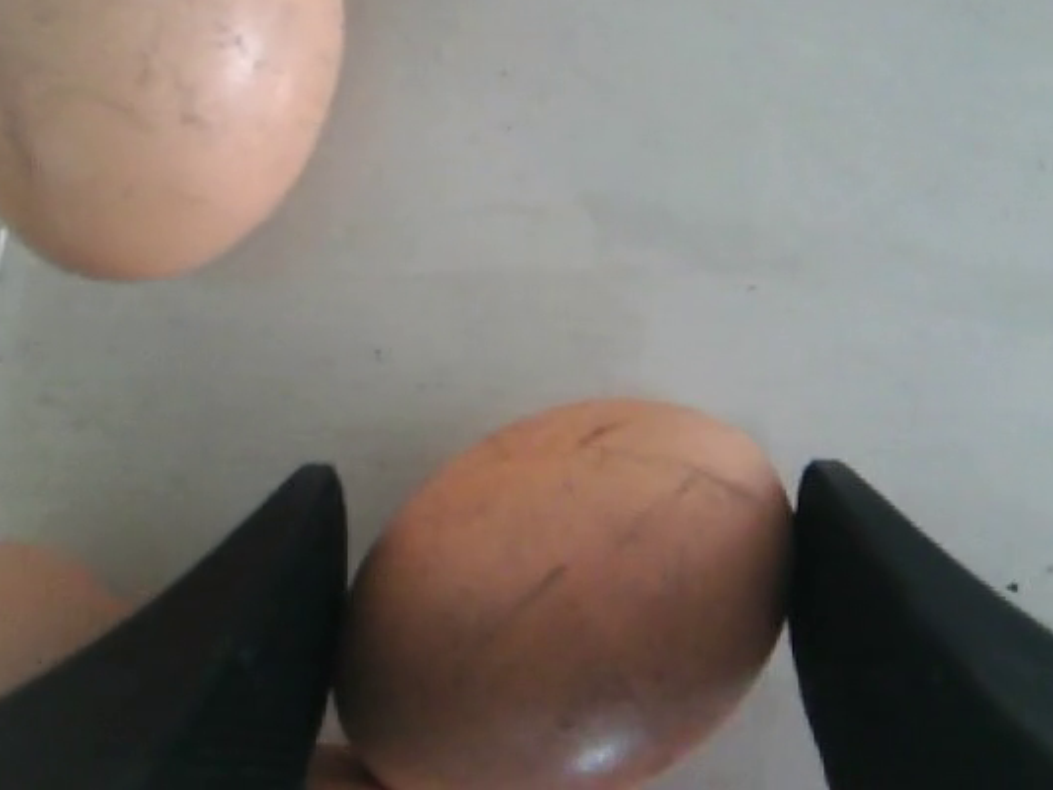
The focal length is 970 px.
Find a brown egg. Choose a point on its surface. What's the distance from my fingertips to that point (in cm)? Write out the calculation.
Where the fingertips would meet: pixel (571, 534), depth ≈ 12.0 cm
Brown egg: pixel (567, 607), depth ≈ 9.9 cm
Forward = object depth − fingertip depth = 9.9 − 12.0 = -2.1 cm
Right of the fingertips ≈ 0.0 cm
Down from the fingertips ≈ 0.2 cm
Straight-line distance = √(forward² + right² + down²) = √((-2.1)² + 0.0² + 0.2²) = 2.1 cm
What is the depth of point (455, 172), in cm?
14.8
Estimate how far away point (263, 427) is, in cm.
14.4
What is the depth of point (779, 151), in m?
0.152
